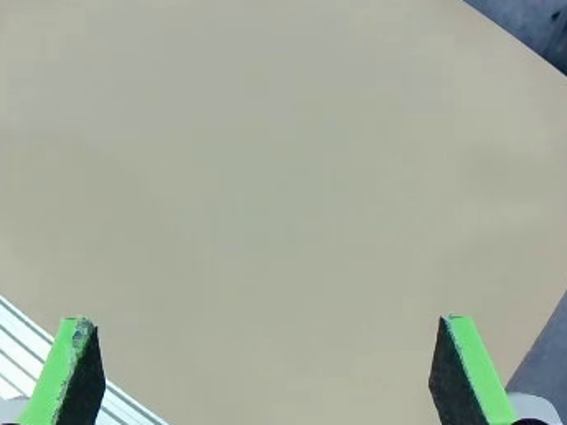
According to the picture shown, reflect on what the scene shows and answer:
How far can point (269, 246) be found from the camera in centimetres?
65.5

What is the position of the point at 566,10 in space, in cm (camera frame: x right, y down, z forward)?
(81.8, -56.3, 151.2)

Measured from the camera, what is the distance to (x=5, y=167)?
0.65 metres

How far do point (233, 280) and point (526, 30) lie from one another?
4.541ft

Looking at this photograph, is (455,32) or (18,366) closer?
(455,32)

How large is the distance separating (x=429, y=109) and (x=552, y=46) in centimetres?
115.9

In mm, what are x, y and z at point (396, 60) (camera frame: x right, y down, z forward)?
(132, -175, 667)

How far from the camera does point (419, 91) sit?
66.6 cm

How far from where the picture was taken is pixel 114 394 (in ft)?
2.57

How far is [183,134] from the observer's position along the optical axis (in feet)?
2.16

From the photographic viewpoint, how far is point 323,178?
0.66 m

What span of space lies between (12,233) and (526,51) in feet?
2.15

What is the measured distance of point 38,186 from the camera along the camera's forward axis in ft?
2.13

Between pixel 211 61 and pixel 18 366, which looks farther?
pixel 18 366

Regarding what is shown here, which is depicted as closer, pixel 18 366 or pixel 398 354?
pixel 398 354

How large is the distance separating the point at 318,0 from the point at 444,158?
0.23m

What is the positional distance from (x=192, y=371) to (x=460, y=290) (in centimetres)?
31.5

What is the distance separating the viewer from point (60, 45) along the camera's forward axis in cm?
65.8

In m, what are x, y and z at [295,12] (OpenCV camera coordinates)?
(0.016, -0.232, 0.666)

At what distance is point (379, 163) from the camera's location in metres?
0.66

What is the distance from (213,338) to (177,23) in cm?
36.2
